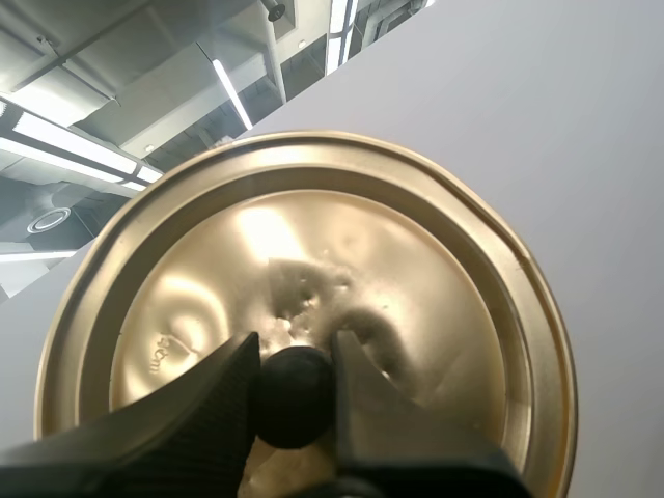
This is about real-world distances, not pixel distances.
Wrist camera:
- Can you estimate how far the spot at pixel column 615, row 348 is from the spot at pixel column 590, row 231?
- 9.8 cm
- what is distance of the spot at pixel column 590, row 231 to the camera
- 34.7 cm
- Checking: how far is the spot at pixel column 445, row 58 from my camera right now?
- 38.6 cm
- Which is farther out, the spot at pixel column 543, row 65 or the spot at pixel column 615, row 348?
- The spot at pixel column 543, row 65
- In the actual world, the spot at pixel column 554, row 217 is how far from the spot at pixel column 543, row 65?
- 15.7 cm
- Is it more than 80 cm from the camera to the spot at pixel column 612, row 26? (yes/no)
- No
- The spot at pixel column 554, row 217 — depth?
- 35.2 cm
